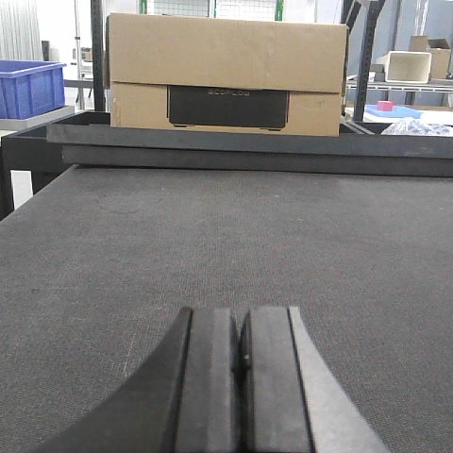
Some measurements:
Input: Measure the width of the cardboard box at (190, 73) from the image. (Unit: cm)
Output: 20.6
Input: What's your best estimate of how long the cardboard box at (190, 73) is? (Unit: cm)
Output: 44.1
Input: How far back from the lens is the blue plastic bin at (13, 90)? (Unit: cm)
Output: 138.8
